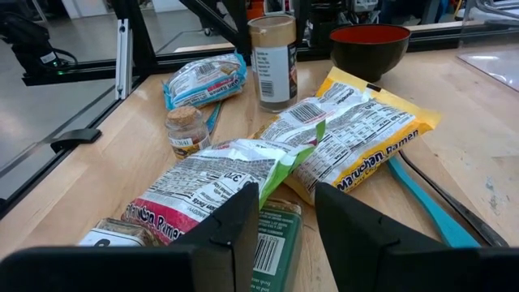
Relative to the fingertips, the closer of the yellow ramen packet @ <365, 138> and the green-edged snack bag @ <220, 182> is the green-edged snack bag.
